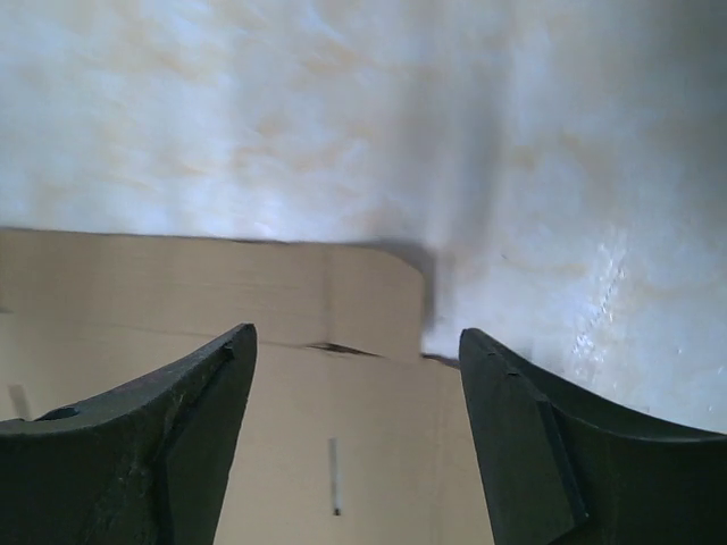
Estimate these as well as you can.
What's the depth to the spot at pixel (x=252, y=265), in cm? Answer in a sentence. Measured from the camera, the spot at pixel (x=252, y=265) is 26 cm away.
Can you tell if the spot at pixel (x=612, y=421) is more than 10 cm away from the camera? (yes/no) No.
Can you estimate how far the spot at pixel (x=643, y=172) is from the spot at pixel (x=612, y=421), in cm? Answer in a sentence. Measured point to point, the spot at pixel (x=612, y=421) and the spot at pixel (x=643, y=172) are 17 cm apart.
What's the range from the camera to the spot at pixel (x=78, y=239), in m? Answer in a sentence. From where the picture was taken, the spot at pixel (x=78, y=239) is about 0.29 m away.
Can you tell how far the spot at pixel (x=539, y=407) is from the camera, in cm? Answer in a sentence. From the viewpoint of this photo, the spot at pixel (x=539, y=407) is 8 cm away.
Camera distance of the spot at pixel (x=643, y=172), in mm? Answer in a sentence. The range from the camera to the spot at pixel (x=643, y=172) is 195 mm.
